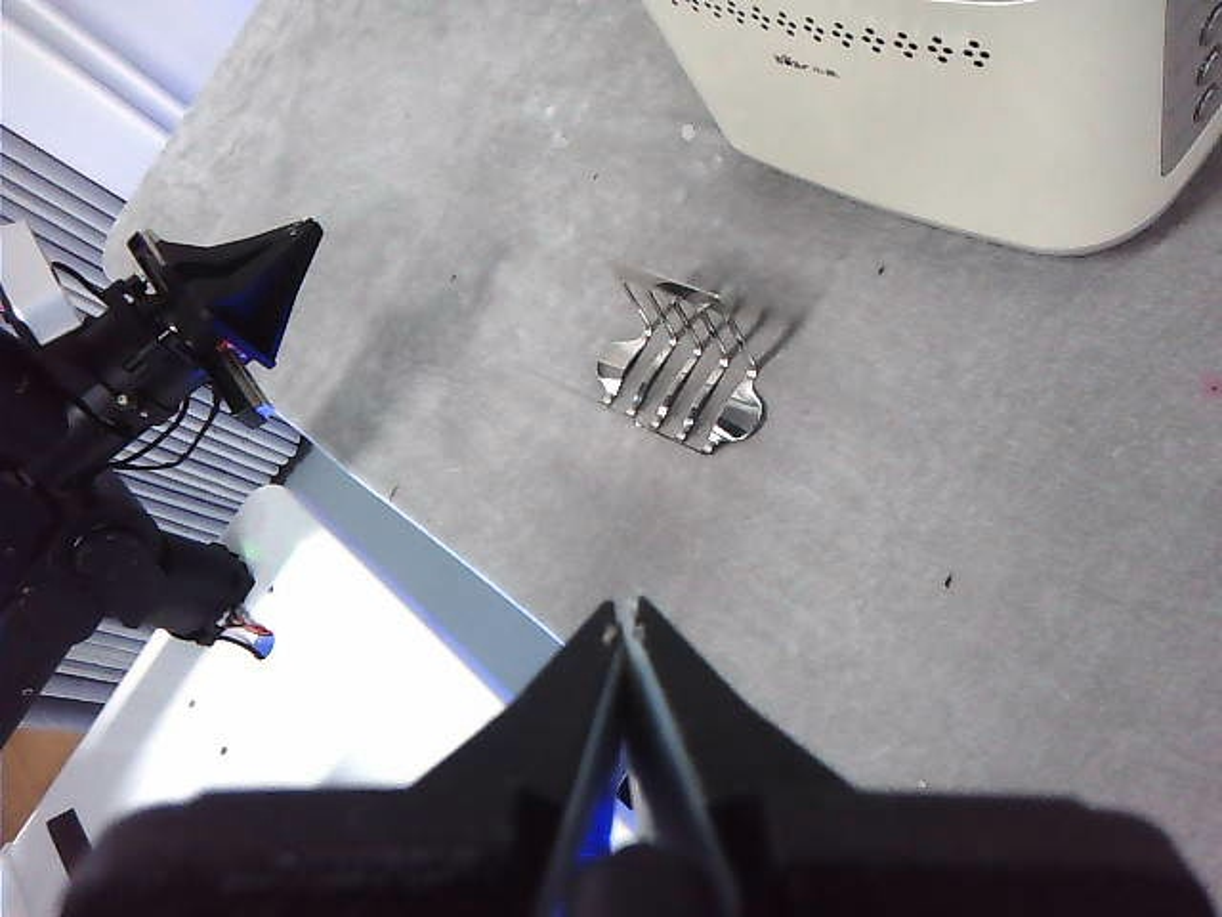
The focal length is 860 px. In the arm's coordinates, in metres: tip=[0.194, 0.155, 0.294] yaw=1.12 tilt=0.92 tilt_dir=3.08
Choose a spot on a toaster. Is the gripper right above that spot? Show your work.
Toaster: pixel (1041, 125)
Going straight down, the gripper lands at: (924, 808)
Gap right in the image ≈ 0.088 m
Gap up in the image ≈ 0.220 m
Image right, in the arm's axes = (cos(yaw), sin(yaw)) = (cos(1.12), sin(1.12)) = (0.436, 0.900)
Image up, in the arm's axes = (-sin(yaw), cos(yaw)) = (-0.900, 0.436)
Move = gap right × image right + gap up × image up = 0.088 × (0.436, 0.900) + 0.220 × (-0.900, 0.436) = (-0.160, 0.175) m
Target = tip + move = (0.194, 0.155) + (-0.160, 0.175) = (0.034, 0.330) m
Length of the move = √((-0.160)² + 0.175²) = 0.237 m
Lined up (within 0.02 m)? 0.237 ≥ 0.02, so no
